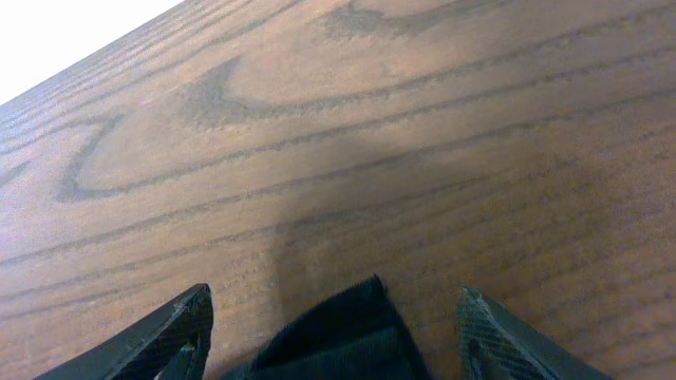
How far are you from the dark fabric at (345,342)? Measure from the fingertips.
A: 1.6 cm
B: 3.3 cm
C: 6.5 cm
A
